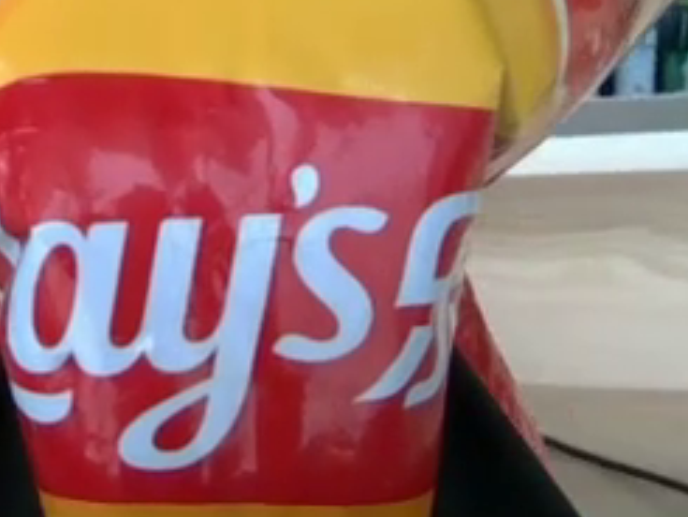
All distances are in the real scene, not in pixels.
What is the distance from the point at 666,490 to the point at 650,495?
0.46 inches

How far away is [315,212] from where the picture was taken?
6.5 cm

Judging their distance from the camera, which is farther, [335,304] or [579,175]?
[579,175]

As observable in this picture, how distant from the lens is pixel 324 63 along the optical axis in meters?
0.06

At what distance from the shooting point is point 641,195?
23.03 inches

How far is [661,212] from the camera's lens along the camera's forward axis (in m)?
0.59

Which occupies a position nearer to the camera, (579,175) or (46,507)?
(46,507)

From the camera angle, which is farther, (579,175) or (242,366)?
(579,175)

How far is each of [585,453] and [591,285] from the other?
0.388 feet

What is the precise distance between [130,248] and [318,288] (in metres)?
0.01

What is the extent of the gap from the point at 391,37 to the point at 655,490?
1.558 feet

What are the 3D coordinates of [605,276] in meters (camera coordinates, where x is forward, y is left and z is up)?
(0.602, -0.152, -0.013)

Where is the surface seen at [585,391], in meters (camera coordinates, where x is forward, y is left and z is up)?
(0.609, -0.145, -0.084)

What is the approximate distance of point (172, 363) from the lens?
2.58 inches

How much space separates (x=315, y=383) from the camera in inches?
2.69

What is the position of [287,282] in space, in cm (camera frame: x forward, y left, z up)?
(6.6, 0.4, -0.2)

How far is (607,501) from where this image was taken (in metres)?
0.48

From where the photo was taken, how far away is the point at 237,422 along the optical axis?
0.07 m

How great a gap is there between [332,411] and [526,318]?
1.835ft

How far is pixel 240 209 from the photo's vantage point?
0.210 feet
